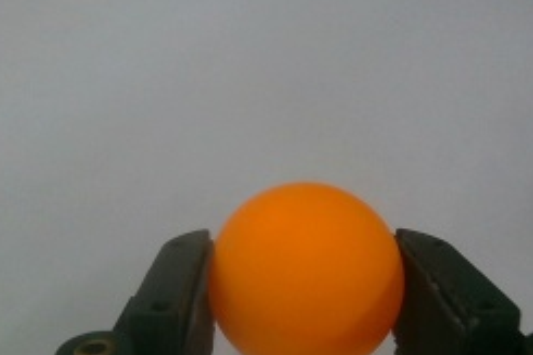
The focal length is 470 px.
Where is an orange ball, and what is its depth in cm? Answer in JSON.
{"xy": [305, 273], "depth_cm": 7.1}
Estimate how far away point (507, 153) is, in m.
0.22
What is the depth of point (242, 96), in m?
0.22
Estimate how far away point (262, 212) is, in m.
0.08
